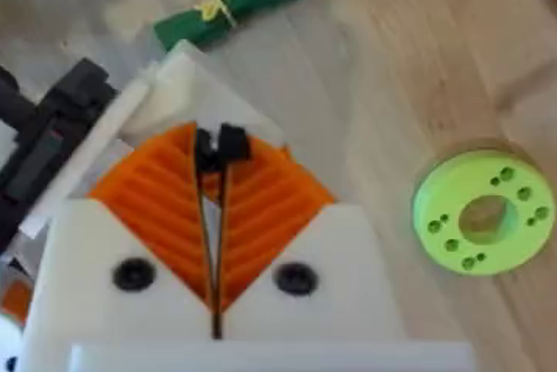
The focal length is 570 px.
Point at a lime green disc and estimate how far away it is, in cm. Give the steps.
Location: (486, 207)
Endpoints: (422, 243), (546, 181)
Size in pixels = √((546 - 422)² + (243 - 181)²) = 139 px
Actual size ≈ 8.8 cm
Depth = focal length × actual size / size in pixels = 570 × 8.8 / 139 = 36.1 cm
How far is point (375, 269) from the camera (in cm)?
13.0
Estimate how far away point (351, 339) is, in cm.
11.0
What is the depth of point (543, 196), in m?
0.373
